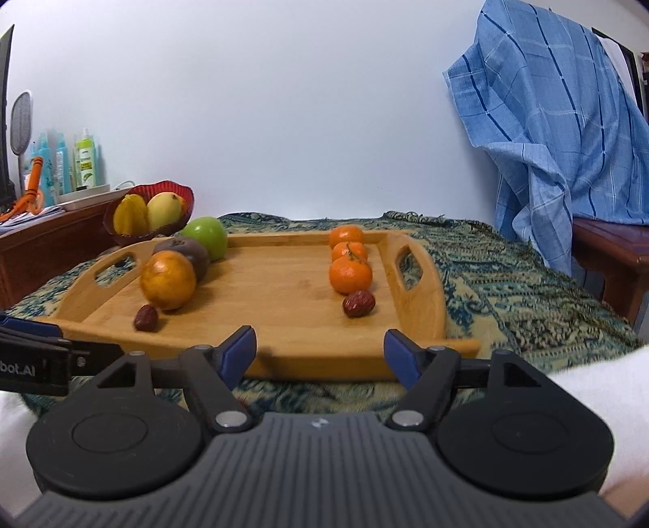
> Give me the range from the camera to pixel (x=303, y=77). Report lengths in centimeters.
67.0 cm
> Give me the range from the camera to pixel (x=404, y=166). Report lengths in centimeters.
72.1 cm
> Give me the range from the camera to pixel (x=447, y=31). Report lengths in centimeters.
58.7 cm
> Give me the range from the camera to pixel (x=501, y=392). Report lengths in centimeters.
6.0 cm
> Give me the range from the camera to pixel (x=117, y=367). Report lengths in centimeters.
7.2 cm
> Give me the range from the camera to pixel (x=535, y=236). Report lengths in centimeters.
50.3 cm
